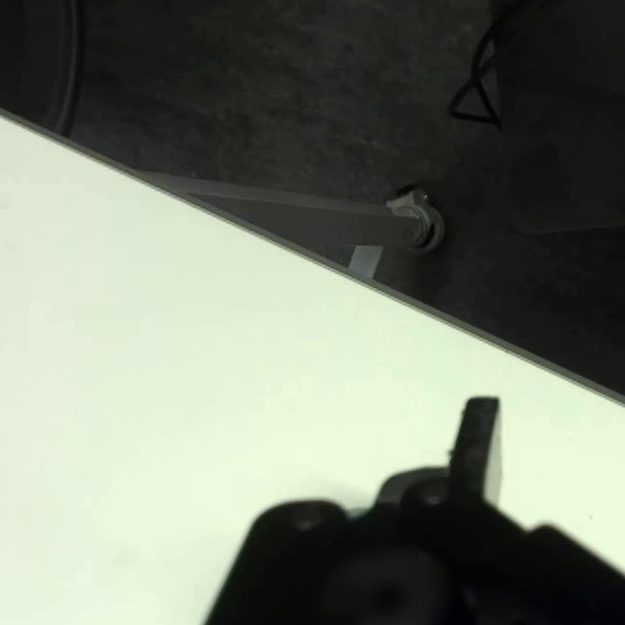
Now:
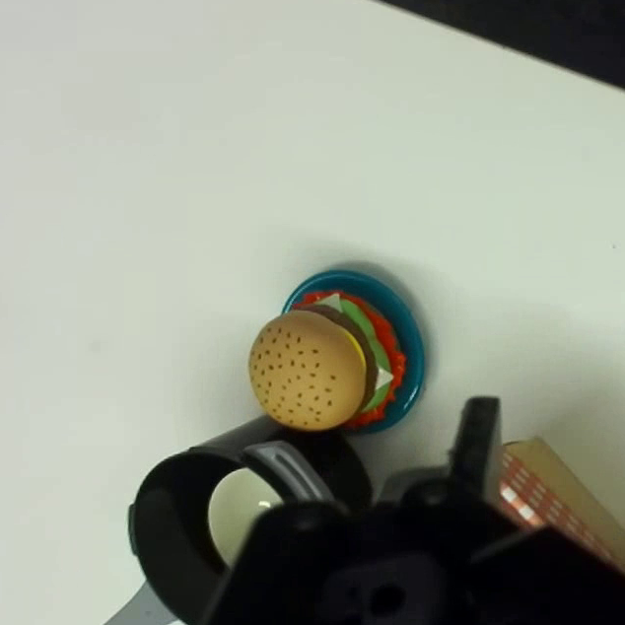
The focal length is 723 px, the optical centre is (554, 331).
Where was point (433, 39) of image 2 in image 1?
[449, 339]
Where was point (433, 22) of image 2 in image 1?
[450, 325]
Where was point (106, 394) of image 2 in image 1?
[127, 599]
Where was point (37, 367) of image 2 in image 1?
[63, 569]
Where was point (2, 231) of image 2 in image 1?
[45, 448]
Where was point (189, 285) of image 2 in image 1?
[218, 512]
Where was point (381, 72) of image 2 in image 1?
[404, 358]
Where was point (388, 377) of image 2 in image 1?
hidden
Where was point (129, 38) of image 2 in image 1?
[185, 305]
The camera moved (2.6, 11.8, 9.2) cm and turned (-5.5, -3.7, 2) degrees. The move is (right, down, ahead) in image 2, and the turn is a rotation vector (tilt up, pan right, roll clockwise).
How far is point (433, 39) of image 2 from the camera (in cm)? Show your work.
Same point in image 1: (449, 339)
Lens distortion: small
Without the rotation = (449, 339) rotated by (5.5, 3.7, -2) degrees = (495, 272)
Disparity in y = 272 - 39 = 233 px
Pixels from centre = 272 - 331 = -59 px
Depth = (focal length * move down - pixels from centre * move ahead) / disparity = (723 * 11.8 - (-59) * 9.2) / 233 = (8531.4 - (-542.8)) / 233 = 9074.2 / 233 = 38.9 cm
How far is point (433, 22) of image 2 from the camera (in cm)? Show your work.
Same point in image 1: (450, 325)
Lens distortion: small
Without the rotation = (450, 325) rotated by (5.5, 3.7, -2) degrees = (496, 258)
Disparity in y = 258 - 22 = 236 px
Pixels from centre = 258 - 331 = -73 px
Depth = (focal length * move down - pixels from centre * move ahead) / disparity = (723 * 11.8 - (-73) * 9.2) / 236 = (8531.4 - (-671.6)) / 236 = 9203 / 236 = 39.0 cm
